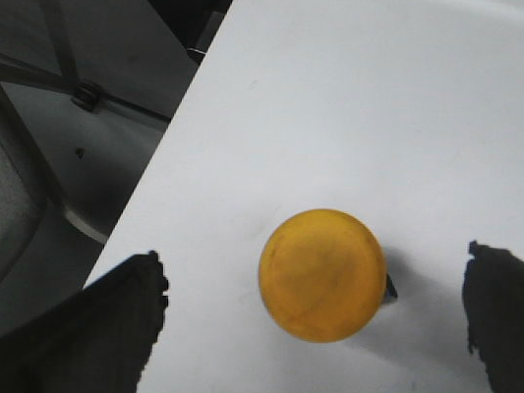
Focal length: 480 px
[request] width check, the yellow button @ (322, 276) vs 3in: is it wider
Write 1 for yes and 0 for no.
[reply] 0
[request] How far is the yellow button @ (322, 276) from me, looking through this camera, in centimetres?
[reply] That's 14.1cm.
